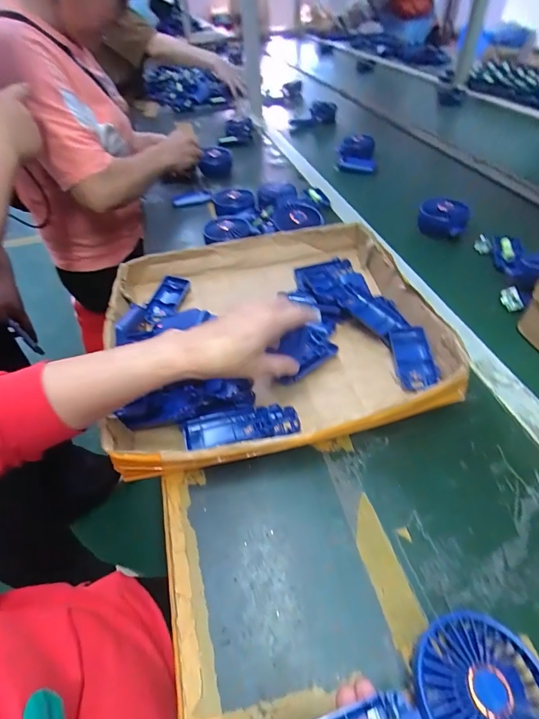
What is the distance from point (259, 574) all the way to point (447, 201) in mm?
677

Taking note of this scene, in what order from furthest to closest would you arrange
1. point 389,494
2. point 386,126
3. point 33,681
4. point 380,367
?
1. point 386,126
2. point 380,367
3. point 389,494
4. point 33,681

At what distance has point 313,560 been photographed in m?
0.345

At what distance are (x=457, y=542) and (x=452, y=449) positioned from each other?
3.80 inches

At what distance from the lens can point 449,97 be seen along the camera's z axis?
48.41 inches

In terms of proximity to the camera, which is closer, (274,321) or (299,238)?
(274,321)

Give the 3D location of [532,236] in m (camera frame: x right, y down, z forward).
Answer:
(0.596, -0.278, 0.853)

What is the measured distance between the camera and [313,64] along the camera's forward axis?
2285 mm

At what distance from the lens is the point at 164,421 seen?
416 millimetres

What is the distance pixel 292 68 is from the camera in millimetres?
2353

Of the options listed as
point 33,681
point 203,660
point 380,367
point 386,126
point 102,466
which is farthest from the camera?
point 102,466

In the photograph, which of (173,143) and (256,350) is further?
(173,143)

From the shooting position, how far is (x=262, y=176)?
40.29 inches

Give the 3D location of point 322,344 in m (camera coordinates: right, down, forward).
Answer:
(0.070, -0.021, 0.502)

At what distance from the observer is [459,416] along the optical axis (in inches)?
16.90

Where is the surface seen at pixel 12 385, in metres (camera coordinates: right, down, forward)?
(-0.217, 0.022, 0.318)

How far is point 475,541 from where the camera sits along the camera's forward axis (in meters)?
0.347

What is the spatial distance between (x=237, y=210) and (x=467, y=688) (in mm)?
753

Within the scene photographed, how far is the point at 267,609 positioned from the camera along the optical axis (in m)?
0.320

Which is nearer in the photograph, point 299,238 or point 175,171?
point 299,238

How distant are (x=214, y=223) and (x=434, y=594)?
63.6 centimetres

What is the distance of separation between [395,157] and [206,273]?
751mm

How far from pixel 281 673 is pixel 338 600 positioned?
0.070 metres
